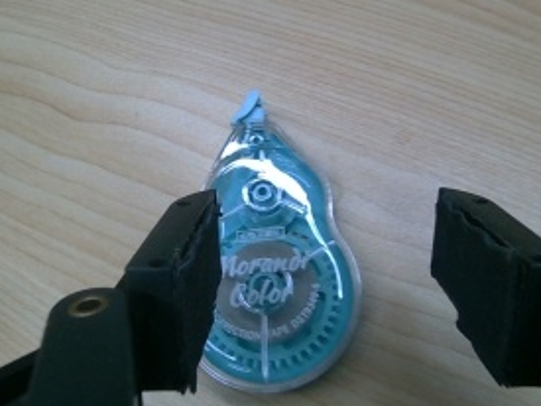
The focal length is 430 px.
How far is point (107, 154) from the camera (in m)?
0.16
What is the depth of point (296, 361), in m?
0.11
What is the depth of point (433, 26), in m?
0.17
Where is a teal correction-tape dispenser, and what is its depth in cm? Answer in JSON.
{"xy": [290, 288], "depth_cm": 11.6}
